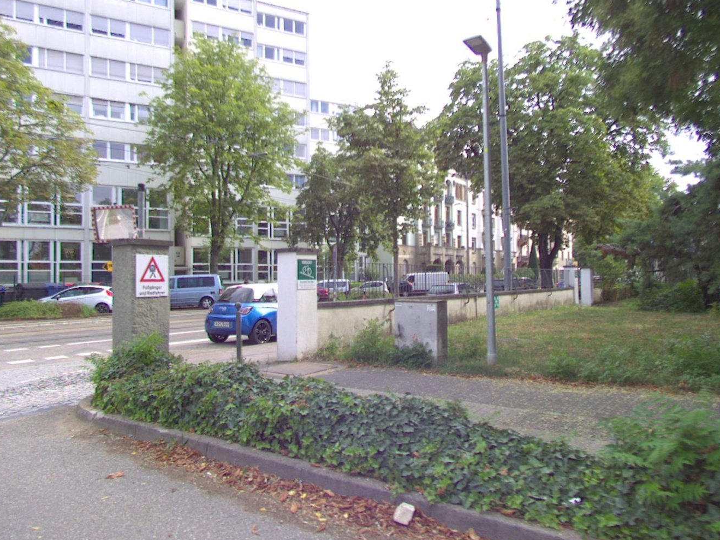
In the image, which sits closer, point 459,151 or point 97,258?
point 459,151

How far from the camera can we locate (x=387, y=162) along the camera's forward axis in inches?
714

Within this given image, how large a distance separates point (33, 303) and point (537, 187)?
82.1 ft

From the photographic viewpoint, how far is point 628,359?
747 cm

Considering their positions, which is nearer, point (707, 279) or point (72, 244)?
point (707, 279)

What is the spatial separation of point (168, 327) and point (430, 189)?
14.1 meters

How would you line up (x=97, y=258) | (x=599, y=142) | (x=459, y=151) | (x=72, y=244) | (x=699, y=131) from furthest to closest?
1. (x=97, y=258)
2. (x=72, y=244)
3. (x=459, y=151)
4. (x=599, y=142)
5. (x=699, y=131)

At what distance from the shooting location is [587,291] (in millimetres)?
26710

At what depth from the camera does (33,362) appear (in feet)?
35.9

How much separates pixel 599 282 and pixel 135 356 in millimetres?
22609

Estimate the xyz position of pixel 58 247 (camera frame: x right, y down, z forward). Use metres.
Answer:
(-19.73, -1.44, 35.32)

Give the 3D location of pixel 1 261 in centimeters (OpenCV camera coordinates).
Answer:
(-2249, -51, 3389)

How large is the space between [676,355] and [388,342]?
13.4ft

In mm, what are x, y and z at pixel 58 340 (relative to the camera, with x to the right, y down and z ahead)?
(-7993, 1832, 14353)

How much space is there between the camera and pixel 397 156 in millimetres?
19469

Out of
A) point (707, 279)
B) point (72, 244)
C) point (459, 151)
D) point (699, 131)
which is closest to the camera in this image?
point (699, 131)

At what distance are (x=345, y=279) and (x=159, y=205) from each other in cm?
2768

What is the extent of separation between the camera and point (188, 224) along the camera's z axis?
35.8 metres

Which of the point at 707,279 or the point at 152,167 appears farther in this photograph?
the point at 152,167

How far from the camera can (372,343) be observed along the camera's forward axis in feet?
29.4

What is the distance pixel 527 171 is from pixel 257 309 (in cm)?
2024

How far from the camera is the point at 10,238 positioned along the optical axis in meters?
34.0

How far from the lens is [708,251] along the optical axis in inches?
652
